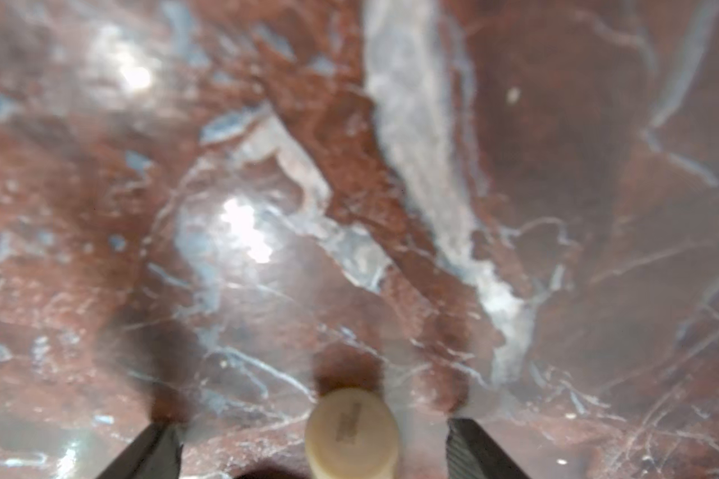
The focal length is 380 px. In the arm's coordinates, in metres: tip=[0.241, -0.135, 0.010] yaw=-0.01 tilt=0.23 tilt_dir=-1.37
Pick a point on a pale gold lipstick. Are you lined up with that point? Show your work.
Pale gold lipstick: pixel (351, 451)
Where the gripper would land: (310, 439)
Offset right in the picture ≈ 0.008 m
Offset up in the picture ≈ 0.022 m (as if seen from straight overhead; perspective puts the point's pixel below the landing spot)
Picture right, in the arm's axes = (cos(yaw), sin(yaw)) = (cos(-0.01), sin(-0.01)) = (1.000, -0.010)
Picture up, in the arm's axes = (-sin(yaw), cos(yaw)) = (0.010, 1.000)
Move = offset right · picture right + offset up · picture up = 0.008 · (1.000, -0.010) + 0.022 · (0.010, 1.000) = (0.008, 0.022) m
New position = tip + move = (0.241, -0.135) + (0.008, 0.022) = (0.249, -0.113) m
Distance to move = √(0.008² + 0.022²) = 0.023 m
Lined up (within 0.02 m)? 0.023 ≥ 0.02, so no
